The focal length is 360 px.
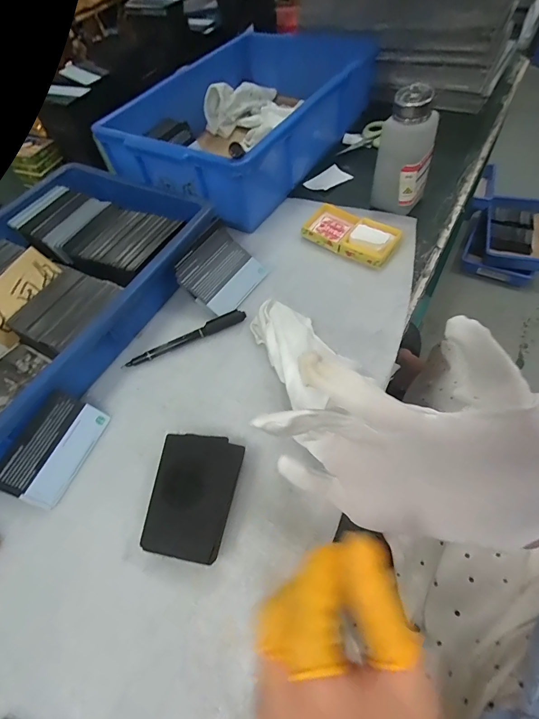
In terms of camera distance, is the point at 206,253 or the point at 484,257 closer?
the point at 206,253

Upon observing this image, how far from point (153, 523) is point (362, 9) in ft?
2.193

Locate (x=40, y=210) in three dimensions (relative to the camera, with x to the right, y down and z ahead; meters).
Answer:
(-0.276, -0.180, 0.436)

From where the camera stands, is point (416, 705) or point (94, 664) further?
point (94, 664)

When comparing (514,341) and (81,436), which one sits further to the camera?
(514,341)

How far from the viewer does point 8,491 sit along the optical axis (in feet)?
0.945

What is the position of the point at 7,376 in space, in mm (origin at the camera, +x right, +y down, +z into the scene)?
(-270, 17, 372)

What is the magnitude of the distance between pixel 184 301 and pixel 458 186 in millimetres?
387

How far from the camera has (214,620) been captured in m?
0.250

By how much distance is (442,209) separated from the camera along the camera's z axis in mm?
460

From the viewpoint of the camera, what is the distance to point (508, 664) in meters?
0.297

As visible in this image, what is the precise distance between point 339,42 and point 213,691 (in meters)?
0.762

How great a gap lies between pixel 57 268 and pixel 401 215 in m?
0.397

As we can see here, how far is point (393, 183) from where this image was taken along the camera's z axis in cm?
42.8

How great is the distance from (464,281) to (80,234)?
1.313 m

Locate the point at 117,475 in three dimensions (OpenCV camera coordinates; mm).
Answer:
(-130, 99, 309)

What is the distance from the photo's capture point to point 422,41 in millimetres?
514

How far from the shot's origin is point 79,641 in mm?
245

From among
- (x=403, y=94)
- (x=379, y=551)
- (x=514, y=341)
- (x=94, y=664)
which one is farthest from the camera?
(x=514, y=341)

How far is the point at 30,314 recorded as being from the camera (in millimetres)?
349

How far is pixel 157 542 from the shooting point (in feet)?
0.851

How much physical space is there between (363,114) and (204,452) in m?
0.624

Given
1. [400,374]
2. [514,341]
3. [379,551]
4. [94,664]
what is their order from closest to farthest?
[379,551] < [94,664] < [400,374] < [514,341]
